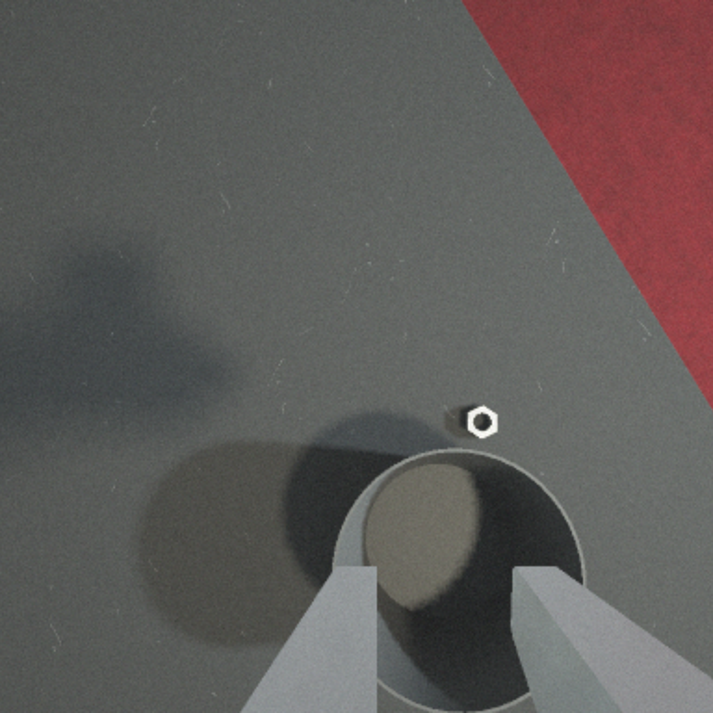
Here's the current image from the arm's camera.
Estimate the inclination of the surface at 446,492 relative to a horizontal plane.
0°
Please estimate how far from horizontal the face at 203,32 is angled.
0°
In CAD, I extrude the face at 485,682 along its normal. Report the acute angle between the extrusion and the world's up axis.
85°
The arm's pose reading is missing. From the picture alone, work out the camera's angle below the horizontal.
81°
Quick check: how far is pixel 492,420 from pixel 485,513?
0.06 m
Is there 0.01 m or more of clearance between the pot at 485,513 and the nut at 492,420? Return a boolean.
true
